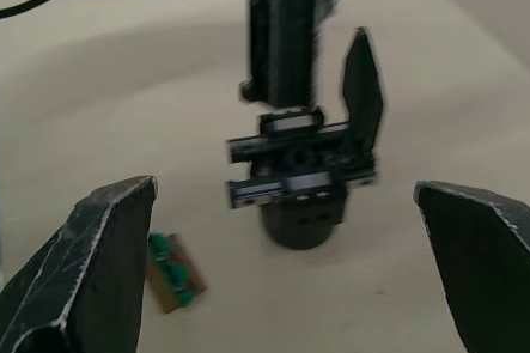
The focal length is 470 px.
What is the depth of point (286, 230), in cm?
25.3
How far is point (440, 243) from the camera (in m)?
0.095
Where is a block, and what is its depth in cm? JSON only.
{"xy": [169, 271], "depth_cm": 25.7}
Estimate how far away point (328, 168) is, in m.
0.222
